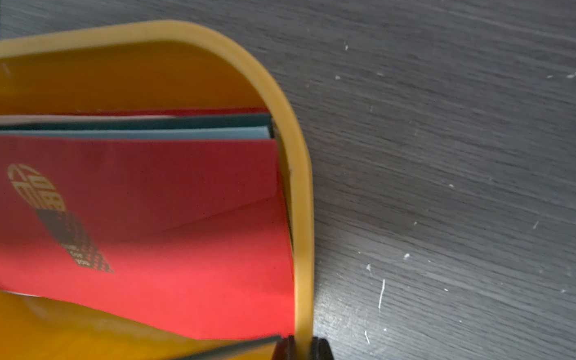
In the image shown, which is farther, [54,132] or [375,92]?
[375,92]

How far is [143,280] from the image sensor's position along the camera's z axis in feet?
0.425

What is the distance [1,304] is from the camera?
174 millimetres

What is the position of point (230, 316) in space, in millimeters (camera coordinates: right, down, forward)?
(-26, 59, 127)

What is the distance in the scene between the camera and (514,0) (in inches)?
4.68

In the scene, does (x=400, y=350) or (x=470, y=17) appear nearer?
(x=470, y=17)

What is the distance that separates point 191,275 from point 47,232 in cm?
6.8

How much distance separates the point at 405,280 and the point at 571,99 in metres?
0.110

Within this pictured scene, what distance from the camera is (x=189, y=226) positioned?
4.20 inches

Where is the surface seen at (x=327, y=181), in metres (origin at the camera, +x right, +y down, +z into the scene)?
(0.022, 0.001, 0.151)

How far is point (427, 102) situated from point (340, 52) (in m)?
0.050

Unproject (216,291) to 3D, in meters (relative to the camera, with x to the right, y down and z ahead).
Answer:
(-0.031, 0.046, 0.121)

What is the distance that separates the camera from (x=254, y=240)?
0.103m

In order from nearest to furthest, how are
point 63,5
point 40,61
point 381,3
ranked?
1. point 40,61
2. point 381,3
3. point 63,5

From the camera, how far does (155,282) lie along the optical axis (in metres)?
0.128

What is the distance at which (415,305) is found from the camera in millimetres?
142

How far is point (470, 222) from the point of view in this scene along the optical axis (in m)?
0.131

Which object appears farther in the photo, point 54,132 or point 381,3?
point 381,3

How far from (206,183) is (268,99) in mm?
34

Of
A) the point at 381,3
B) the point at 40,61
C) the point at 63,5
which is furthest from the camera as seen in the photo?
the point at 63,5

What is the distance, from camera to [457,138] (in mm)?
130

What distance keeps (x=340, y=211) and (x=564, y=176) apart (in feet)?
0.352

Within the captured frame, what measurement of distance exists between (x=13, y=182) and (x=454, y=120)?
0.195 m
